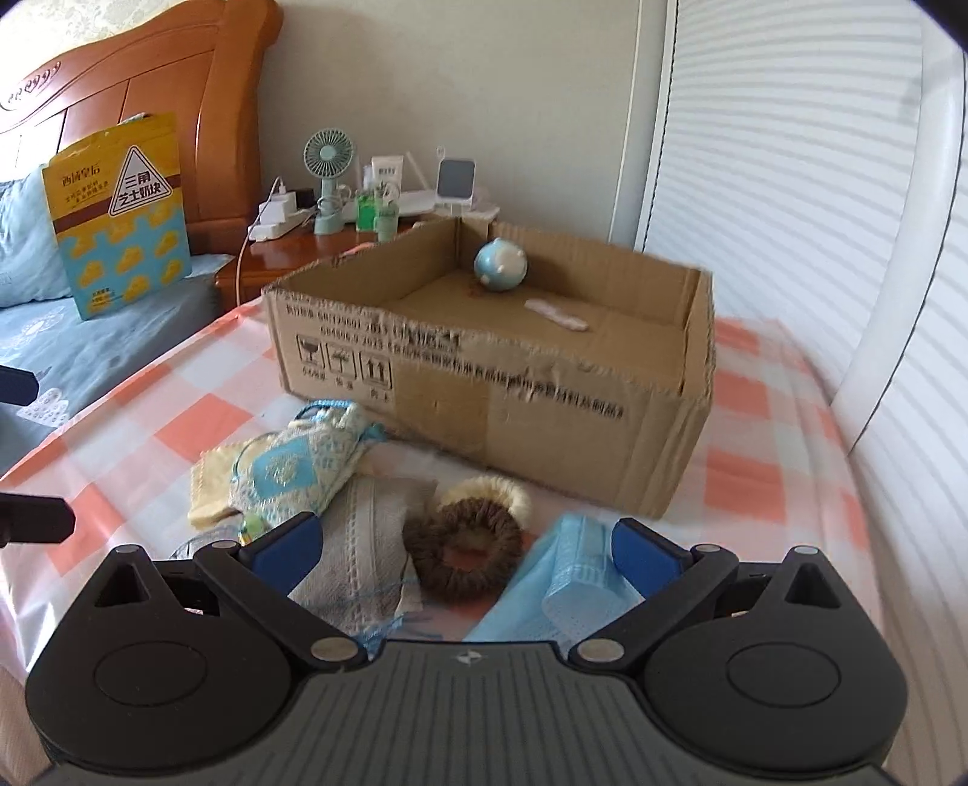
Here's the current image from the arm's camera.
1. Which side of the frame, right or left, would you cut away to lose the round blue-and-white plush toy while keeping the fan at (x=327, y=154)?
Right.
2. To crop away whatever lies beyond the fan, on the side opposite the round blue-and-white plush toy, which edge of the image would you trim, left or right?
Left.
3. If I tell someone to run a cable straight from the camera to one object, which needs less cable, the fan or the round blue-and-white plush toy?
The round blue-and-white plush toy.
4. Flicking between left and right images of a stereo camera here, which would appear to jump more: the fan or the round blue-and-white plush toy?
The round blue-and-white plush toy.
